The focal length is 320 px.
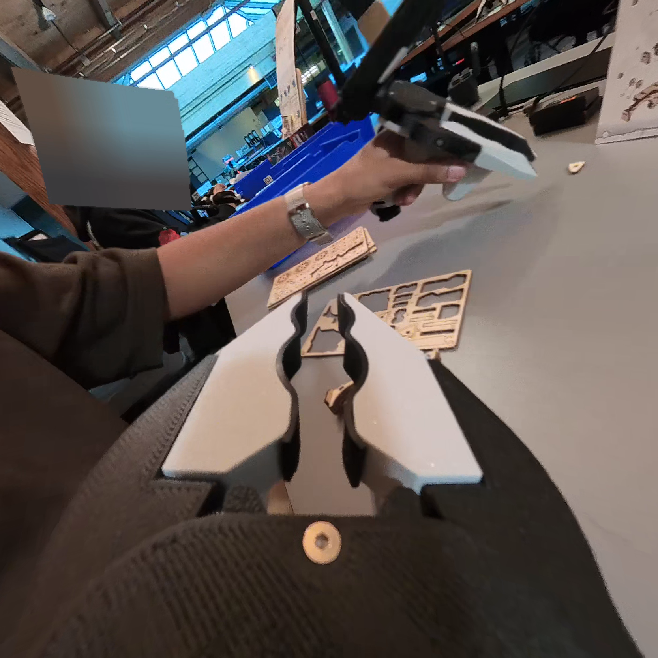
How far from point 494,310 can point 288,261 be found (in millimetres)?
425

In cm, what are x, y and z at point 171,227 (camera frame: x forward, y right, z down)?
(103.2, -51.9, -33.6)

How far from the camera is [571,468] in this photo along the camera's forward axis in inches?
5.87

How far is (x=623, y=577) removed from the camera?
11.9 cm

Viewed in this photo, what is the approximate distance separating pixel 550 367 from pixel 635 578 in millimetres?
98

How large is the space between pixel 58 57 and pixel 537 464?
21.977ft

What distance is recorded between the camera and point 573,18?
148.3 centimetres

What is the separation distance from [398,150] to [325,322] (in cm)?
18.7

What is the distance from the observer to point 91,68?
452.3cm

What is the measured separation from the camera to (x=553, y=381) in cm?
18.0

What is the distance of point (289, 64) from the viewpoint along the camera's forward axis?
44.42 inches

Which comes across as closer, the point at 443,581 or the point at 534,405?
the point at 443,581

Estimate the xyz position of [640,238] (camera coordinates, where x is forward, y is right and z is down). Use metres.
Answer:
(0.213, 0.207, -0.061)

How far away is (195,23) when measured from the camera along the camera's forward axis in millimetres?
4815

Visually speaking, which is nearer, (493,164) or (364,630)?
(364,630)

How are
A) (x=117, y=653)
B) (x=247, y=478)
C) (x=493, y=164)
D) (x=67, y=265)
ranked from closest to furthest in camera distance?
(x=117, y=653)
(x=247, y=478)
(x=493, y=164)
(x=67, y=265)

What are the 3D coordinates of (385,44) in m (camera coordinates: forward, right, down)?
(0.251, 0.045, -0.229)

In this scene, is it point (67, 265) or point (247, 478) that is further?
point (67, 265)

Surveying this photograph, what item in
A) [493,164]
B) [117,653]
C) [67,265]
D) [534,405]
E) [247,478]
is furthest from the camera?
[67,265]

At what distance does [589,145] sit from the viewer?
32.2 cm

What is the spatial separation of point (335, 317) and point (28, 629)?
0.319 m

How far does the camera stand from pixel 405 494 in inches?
2.37

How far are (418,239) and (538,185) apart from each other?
0.411 ft
